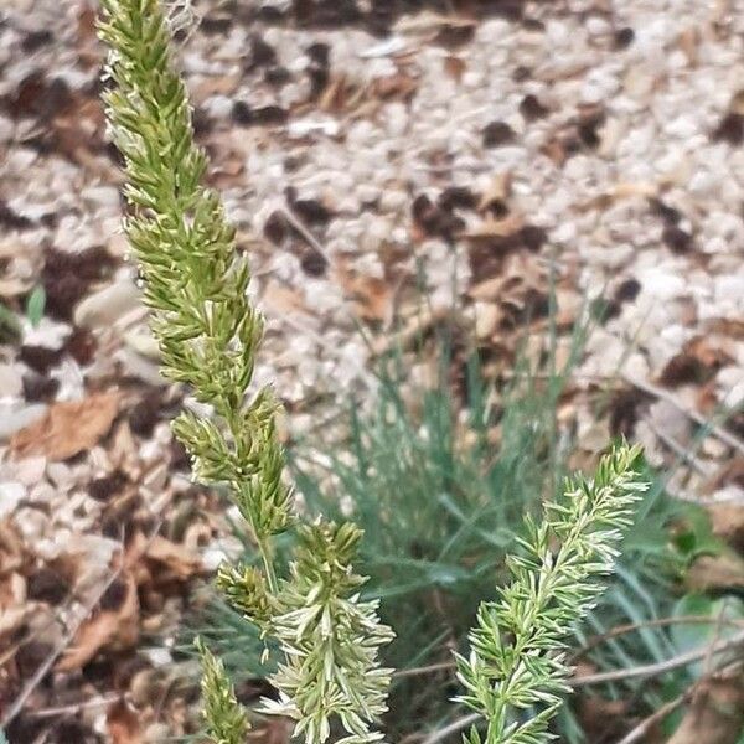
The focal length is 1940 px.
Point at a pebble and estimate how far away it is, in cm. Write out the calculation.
Location: (108, 305)
Edges: (75, 321), (138, 289)
Size in the image = sqrt((138 - 75)**2 + (321 - 289)**2) = 71 px
Real size ~ 3.2 cm
Distance from the camera = focal length * real size / size in the image = 1940 * 3.2 / 71 = 87.4 cm
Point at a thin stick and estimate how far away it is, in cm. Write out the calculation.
Location: (77, 706)
Edges: (29, 714), (122, 696)
Size in the image = sqrt((122 - 29)**2 + (714 - 696)**2) = 95 px
Real size ~ 3.6 cm
Distance from the camera = focal length * real size / size in the image = 1940 * 3.6 / 95 = 73.5 cm
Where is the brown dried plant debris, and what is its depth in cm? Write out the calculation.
Location: (68, 428)
Edges: (14, 453), (120, 399)
Size in the image = sqrt((120 - 14)**2 + (453 - 399)**2) = 119 px
Real size ~ 5.1 cm
Distance from the camera = focal length * real size / size in the image = 1940 * 5.1 / 119 = 83.1 cm
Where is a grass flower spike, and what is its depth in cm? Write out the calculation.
Location: (547, 603)
Edges: (478, 742), (621, 447)
Size in the image = sqrt((621 - 478)**2 + (742 - 447)**2) = 328 px
Real size ~ 7.7 cm
Distance from the camera = focal length * real size / size in the image = 1940 * 7.7 / 328 = 45.5 cm
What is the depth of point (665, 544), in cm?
70.7
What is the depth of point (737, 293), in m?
0.871
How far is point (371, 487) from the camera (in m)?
0.724
